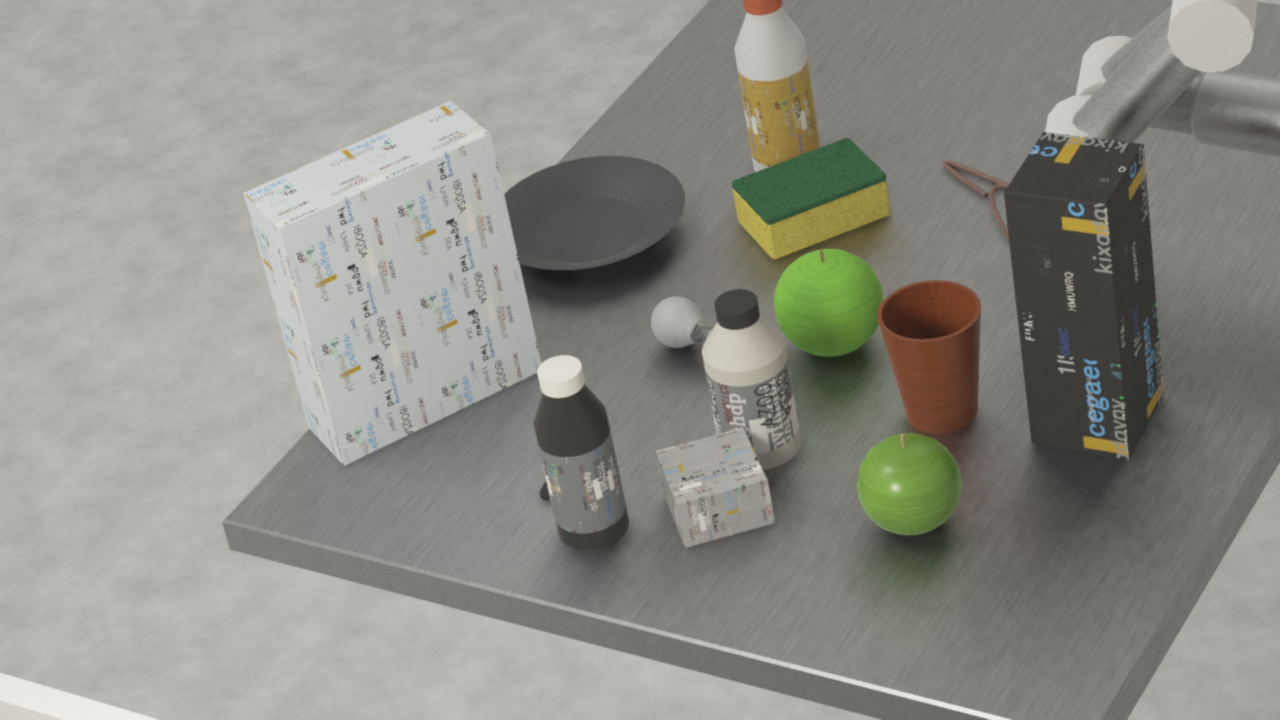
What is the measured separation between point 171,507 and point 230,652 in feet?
0.96

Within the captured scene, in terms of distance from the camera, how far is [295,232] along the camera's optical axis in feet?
7.32

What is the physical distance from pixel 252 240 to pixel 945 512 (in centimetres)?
221.9

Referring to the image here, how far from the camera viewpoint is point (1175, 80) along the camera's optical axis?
7.266ft

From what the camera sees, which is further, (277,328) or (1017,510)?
(277,328)

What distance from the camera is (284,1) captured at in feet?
15.59

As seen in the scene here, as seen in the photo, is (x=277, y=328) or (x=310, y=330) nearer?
(x=310, y=330)

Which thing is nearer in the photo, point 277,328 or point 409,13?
point 277,328

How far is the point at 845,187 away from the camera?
2.46m

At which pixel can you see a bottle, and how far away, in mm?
(578,458), 2177 mm

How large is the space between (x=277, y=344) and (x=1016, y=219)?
203.9 centimetres

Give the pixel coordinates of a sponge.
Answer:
(811, 198)

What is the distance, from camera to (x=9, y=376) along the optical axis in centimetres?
407.5

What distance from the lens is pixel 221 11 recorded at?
475.6 cm

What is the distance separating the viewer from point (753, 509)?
220.3 cm

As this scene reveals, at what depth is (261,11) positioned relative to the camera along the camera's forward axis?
4737mm

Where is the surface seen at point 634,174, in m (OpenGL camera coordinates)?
(-0.004, 0.148, -2.570)

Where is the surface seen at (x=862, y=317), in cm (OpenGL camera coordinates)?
(16.0, 3.1, -231.9)

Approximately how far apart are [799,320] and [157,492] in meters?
1.67
